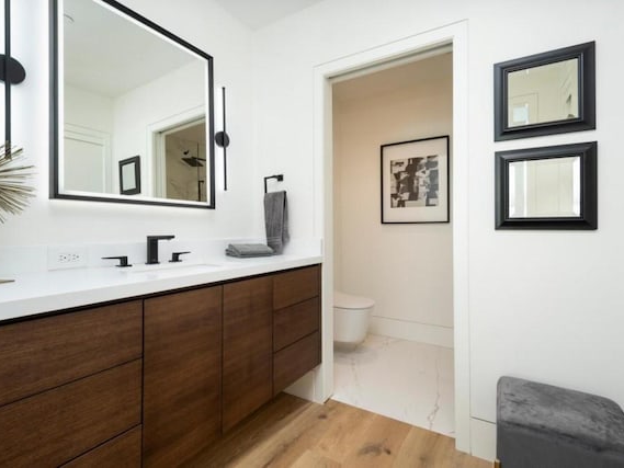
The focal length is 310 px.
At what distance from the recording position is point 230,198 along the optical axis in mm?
2095

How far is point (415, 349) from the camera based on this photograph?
277 centimetres

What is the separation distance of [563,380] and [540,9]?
65.7 inches

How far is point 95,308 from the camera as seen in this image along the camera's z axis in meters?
0.90

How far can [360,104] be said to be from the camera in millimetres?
3280

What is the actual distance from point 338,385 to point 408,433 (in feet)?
2.03

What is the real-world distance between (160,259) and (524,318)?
72.0 inches

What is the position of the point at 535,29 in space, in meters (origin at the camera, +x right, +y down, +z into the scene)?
(1.03, -0.94, 1.37)

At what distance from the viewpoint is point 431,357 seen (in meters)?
2.58

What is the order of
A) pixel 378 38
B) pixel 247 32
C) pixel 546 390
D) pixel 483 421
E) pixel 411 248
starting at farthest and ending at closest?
pixel 411 248 → pixel 247 32 → pixel 378 38 → pixel 483 421 → pixel 546 390

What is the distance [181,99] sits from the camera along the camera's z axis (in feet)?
6.02

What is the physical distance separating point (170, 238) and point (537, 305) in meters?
1.76

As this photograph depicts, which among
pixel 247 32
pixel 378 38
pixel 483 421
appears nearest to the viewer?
pixel 483 421

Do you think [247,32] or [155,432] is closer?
[155,432]

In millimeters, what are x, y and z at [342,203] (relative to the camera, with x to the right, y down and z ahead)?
(349, -343, 3415)

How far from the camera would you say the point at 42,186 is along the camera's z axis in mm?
1278

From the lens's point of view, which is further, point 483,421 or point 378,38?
point 378,38

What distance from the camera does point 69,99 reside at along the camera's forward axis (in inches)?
53.6

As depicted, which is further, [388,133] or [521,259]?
[388,133]

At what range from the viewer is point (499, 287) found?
1.46 m

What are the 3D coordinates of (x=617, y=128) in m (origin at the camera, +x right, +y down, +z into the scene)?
(1.25, -0.43, 1.22)

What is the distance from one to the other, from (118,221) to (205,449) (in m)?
1.20

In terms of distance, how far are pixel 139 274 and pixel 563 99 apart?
1.92 m
